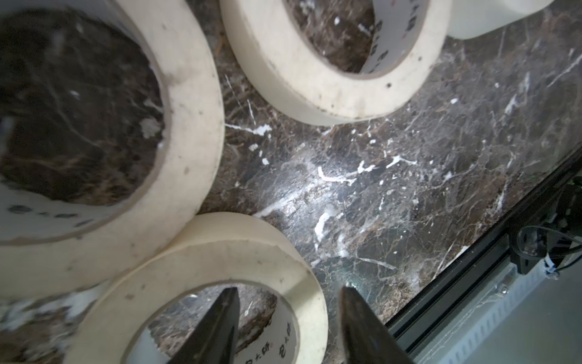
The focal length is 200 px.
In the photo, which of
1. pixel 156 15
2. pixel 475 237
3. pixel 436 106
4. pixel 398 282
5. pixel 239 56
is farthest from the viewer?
pixel 475 237

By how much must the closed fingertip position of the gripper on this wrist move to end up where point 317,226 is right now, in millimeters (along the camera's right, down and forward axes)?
(20, -21, 48)

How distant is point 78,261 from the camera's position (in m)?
0.07

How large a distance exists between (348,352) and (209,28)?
154 mm

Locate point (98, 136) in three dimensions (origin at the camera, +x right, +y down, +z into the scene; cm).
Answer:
(-8.8, -2.0, 9.4)

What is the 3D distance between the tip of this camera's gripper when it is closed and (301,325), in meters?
0.03

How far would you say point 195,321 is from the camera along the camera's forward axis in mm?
126

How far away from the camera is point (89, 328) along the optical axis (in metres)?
0.07

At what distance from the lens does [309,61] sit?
0.08 meters

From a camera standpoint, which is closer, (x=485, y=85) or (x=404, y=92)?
(x=404, y=92)

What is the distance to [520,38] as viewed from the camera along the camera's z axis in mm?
183

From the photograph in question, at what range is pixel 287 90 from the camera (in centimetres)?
8.7

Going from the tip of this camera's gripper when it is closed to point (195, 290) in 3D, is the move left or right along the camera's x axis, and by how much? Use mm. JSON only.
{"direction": "left", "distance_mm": 39}

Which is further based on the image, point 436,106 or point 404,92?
point 436,106

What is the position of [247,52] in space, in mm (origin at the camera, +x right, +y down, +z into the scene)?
(-18, -52, 87)

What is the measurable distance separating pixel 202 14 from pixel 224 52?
18 mm

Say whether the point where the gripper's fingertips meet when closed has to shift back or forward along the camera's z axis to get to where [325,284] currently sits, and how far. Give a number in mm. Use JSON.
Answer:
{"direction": "forward", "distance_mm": 60}

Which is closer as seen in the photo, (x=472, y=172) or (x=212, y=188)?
(x=212, y=188)

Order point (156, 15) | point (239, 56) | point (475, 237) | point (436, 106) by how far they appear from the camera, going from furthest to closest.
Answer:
point (475, 237), point (436, 106), point (239, 56), point (156, 15)

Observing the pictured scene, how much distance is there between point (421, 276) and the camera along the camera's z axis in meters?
0.19

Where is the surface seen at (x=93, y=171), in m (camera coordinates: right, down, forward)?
(-0.092, -0.005, 0.095)

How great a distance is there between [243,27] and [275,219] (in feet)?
0.31

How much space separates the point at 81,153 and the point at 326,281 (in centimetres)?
16.1

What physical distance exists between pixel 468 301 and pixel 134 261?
0.31 meters

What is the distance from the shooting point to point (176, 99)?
7.1 centimetres

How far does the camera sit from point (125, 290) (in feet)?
0.25
